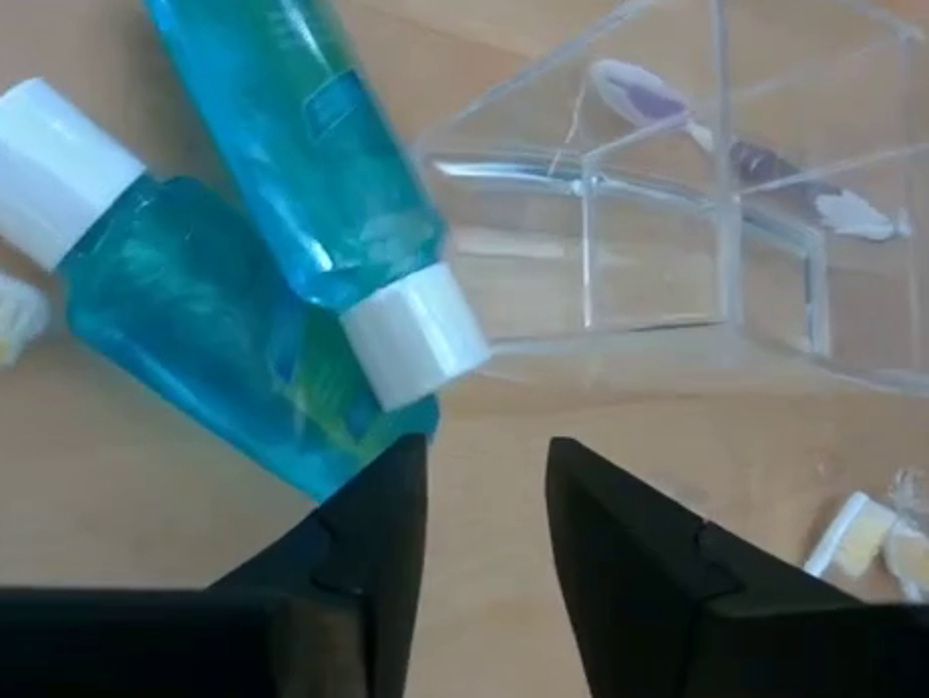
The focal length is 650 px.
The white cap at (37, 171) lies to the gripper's left.
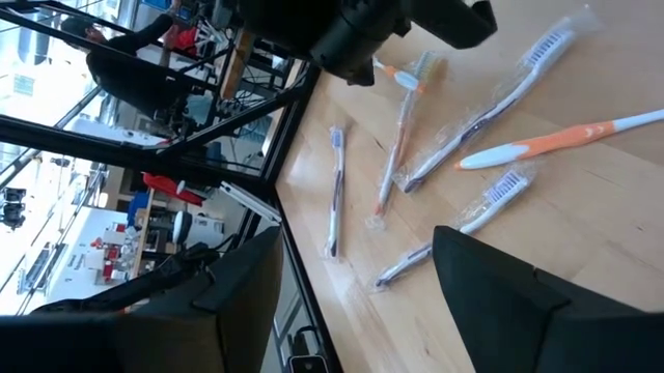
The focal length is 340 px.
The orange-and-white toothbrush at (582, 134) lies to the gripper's right.
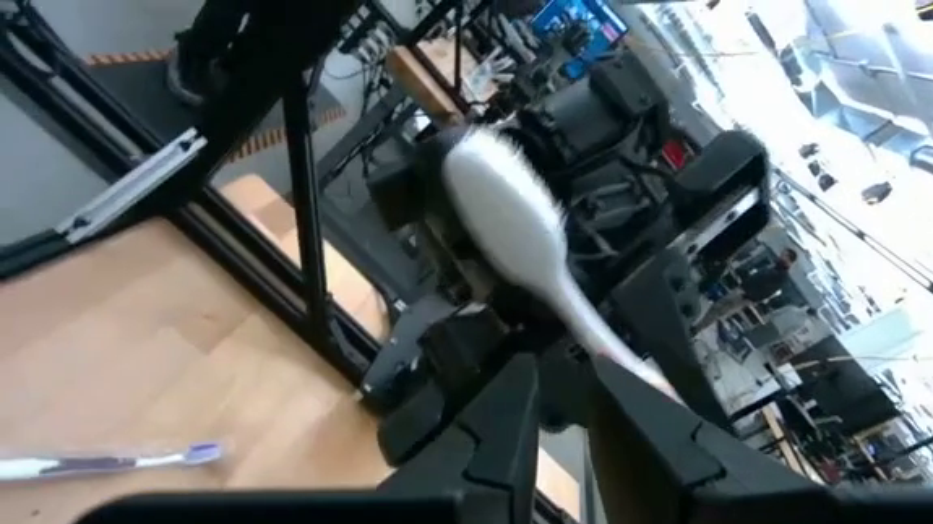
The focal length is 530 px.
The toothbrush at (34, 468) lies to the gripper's left.
